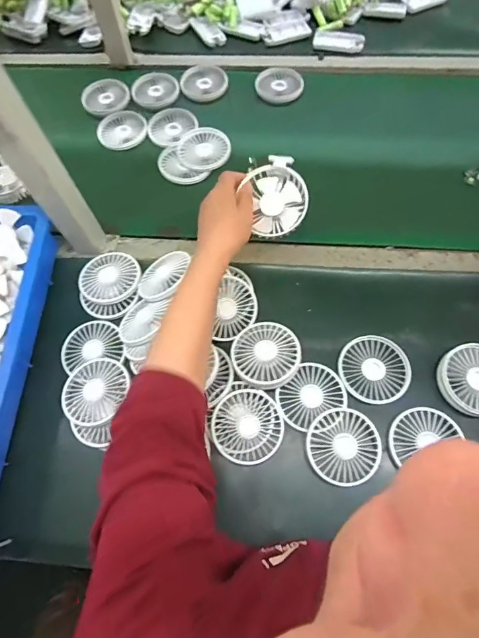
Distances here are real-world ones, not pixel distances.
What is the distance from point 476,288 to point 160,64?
2.325ft

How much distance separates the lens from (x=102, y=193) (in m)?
0.70

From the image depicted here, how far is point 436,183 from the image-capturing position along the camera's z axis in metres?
0.65

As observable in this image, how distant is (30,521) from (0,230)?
0.38 metres

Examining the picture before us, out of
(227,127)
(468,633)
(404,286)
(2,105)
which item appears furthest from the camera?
(227,127)

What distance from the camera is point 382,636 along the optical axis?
190 mm

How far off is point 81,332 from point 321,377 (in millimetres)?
336

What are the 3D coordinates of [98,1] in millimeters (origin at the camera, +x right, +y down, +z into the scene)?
(-248, -559, 681)

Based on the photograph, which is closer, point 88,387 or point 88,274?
point 88,387

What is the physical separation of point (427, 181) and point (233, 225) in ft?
1.29

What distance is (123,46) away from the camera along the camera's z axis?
2.454ft

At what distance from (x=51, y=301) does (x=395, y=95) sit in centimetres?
73.2

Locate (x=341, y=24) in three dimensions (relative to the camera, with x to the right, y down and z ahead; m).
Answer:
(0.202, -0.588, 0.779)

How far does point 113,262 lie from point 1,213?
16.1 cm

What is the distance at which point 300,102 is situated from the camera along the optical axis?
2.440ft

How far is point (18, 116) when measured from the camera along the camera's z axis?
0.40 m

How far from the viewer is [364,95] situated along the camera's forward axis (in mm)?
757

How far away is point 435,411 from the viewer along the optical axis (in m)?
0.49

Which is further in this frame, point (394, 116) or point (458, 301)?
point (394, 116)

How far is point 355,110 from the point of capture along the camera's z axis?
0.77 meters

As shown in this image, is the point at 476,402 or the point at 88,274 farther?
the point at 88,274

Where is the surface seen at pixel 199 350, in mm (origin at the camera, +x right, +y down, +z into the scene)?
(-43, 34, 416)

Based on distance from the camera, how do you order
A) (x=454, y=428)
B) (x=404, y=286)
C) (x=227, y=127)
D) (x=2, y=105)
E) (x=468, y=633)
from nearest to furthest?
(x=468, y=633)
(x=2, y=105)
(x=454, y=428)
(x=404, y=286)
(x=227, y=127)
